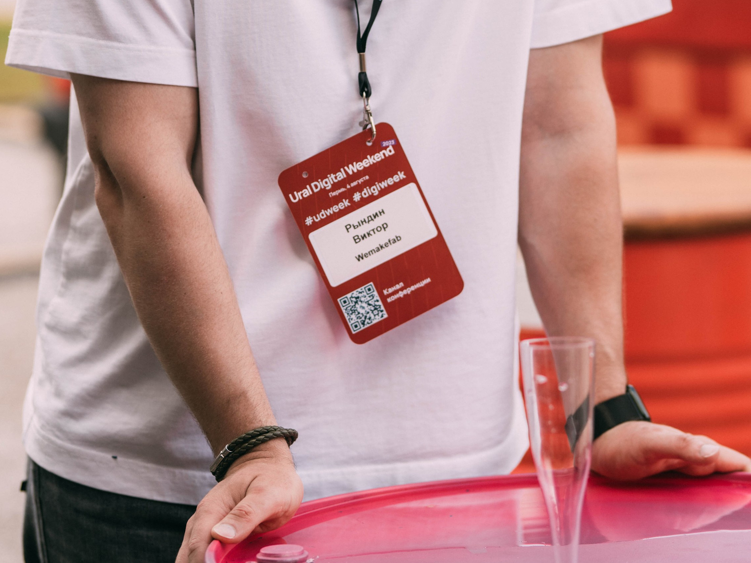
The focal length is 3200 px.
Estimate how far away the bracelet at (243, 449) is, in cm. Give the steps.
Endpoints: (210, 472), (295, 429)
Actual span ≈ 7.0 cm
Span in the image = √((295 - 210)² + (472 - 429)²) = 95 px
Distance = focal length · actual span / span in the image = 3200 · 7.0 / 95 = 235.8 cm
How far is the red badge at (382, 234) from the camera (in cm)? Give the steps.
Endpoints: (330, 147), (411, 319)
Actual span ≈ 14.8 cm
Span in the image = √((411 - 330)² + (319 - 147)²) = 190 px
Distance = focal length · actual span / span in the image = 3200 · 14.8 / 190 = 249.3 cm
